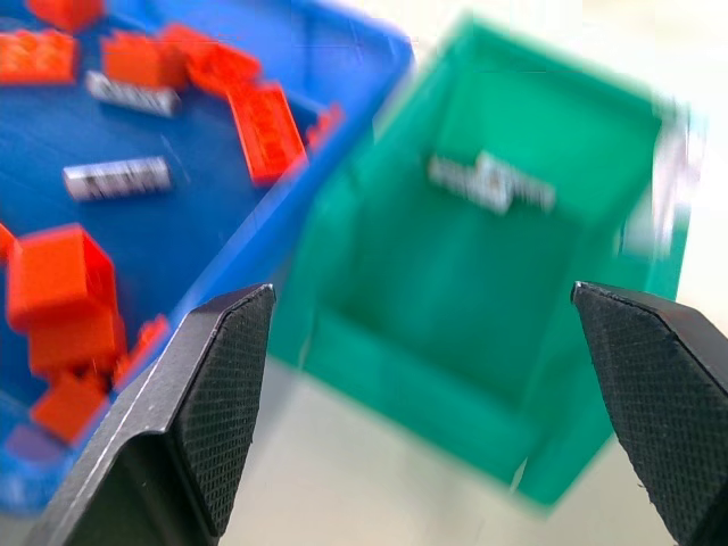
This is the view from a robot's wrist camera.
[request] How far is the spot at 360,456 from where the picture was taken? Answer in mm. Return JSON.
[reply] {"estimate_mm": 170}
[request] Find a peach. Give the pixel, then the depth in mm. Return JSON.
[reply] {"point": null, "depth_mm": null}
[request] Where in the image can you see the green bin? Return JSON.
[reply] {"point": [455, 297]}
